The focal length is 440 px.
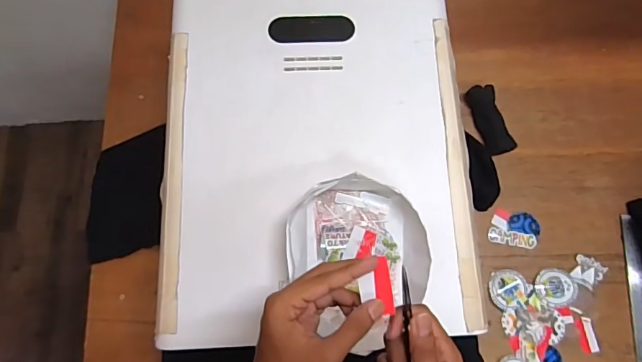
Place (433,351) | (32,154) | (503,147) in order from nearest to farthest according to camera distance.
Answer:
(433,351), (503,147), (32,154)

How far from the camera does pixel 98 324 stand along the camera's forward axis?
26.52 inches

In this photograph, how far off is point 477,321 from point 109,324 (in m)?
0.533

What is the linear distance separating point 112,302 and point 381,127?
486 mm

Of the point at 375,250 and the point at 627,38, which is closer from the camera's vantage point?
the point at 375,250

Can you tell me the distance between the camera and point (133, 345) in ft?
2.204

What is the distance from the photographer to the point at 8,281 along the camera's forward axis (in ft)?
4.769

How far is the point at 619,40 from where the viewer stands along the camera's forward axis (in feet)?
2.739

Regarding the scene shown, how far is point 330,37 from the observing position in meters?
0.627

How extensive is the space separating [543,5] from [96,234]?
926 millimetres

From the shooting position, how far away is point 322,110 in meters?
0.601

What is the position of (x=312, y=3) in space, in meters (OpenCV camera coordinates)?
(-0.013, -0.260, 0.639)

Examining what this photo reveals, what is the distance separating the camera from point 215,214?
56.1cm

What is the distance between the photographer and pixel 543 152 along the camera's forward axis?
0.762 meters

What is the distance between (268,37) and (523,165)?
480mm

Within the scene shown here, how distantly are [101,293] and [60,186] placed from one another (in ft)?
3.447

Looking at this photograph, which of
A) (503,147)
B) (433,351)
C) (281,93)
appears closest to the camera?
(433,351)

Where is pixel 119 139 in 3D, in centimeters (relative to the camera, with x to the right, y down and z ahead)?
(-34.9, -7.3, 76.1)

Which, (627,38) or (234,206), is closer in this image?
(234,206)

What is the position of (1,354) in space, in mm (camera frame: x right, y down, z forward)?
(-1002, 543, 1403)

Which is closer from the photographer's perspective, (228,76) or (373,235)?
(373,235)

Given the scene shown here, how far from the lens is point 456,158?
586 millimetres

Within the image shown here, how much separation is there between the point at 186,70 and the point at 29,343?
1289 mm
